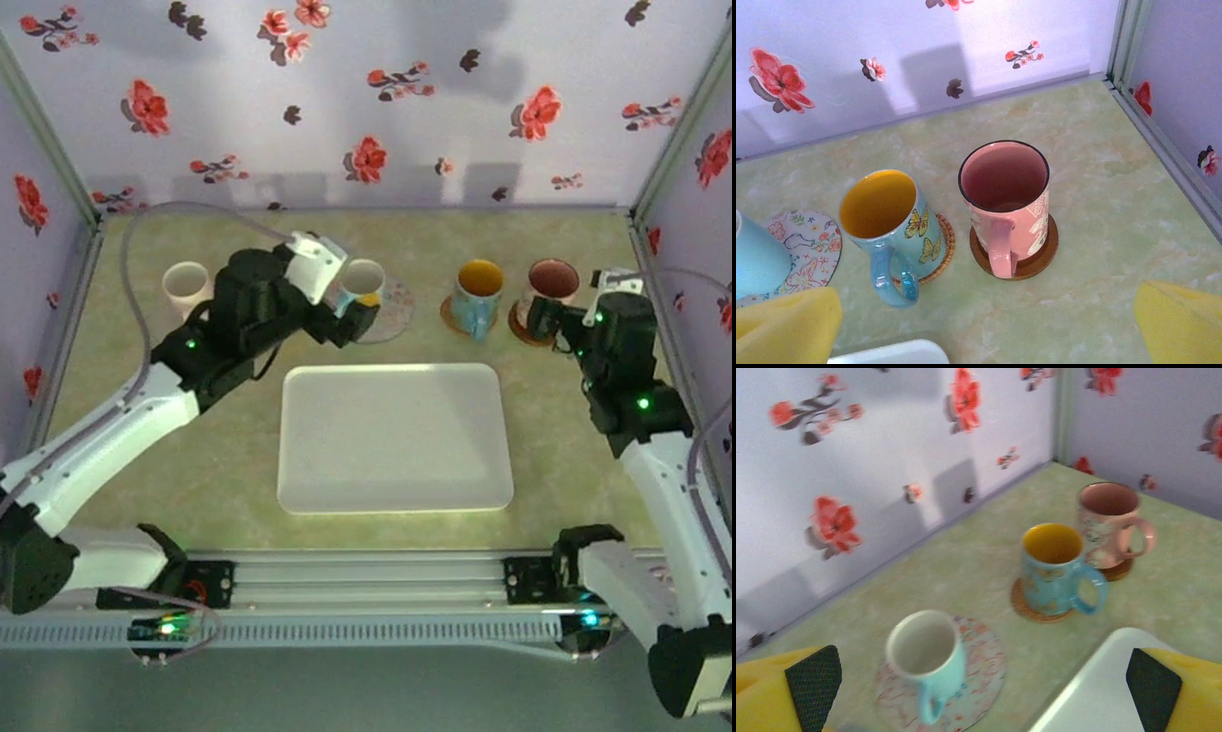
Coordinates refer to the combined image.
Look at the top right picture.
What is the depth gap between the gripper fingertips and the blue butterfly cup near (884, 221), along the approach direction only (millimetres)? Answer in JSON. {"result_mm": 226}
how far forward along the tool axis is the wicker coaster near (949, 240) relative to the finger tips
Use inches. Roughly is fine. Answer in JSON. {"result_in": 10}
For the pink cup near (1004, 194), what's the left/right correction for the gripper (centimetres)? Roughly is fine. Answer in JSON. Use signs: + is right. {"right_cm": 3}
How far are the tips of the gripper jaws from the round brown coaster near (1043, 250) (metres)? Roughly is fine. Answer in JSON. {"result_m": 0.27}
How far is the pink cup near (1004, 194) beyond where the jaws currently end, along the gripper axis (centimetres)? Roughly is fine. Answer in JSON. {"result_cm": 26}
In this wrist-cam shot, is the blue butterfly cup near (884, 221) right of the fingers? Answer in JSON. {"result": false}
